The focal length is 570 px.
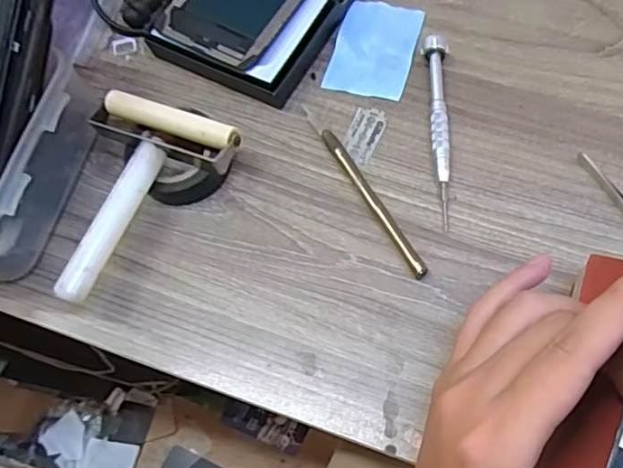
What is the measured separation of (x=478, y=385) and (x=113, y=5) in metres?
0.37

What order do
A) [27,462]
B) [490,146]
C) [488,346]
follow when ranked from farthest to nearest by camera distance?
1. [27,462]
2. [490,146]
3. [488,346]

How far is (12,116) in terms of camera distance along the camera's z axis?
348mm

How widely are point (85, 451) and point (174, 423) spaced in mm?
154

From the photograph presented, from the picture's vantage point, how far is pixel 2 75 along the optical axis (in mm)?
346

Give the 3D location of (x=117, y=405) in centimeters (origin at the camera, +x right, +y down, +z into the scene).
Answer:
(-33.6, 31.8, 110.6)

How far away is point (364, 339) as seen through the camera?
313 millimetres

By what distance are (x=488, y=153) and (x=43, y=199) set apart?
263 millimetres

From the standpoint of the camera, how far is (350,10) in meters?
0.41

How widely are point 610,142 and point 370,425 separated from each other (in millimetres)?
225

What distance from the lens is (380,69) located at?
15.20 inches

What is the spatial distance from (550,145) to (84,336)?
29.9 cm

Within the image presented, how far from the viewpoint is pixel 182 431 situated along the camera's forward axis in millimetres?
1078

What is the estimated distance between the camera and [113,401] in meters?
1.10

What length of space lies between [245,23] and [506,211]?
0.680ft

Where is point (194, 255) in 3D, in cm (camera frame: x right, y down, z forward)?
(-6.4, 1.5, 36.1)

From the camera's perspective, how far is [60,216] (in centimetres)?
38.6

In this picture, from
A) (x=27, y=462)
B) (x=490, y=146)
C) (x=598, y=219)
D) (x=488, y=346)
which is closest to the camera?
(x=488, y=346)

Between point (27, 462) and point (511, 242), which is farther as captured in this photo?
point (27, 462)

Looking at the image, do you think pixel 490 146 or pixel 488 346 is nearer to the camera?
pixel 488 346

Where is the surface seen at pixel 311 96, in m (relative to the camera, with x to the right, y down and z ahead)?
(0.006, -0.087, 0.389)

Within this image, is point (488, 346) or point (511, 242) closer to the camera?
point (488, 346)

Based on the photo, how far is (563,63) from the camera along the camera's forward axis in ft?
1.18
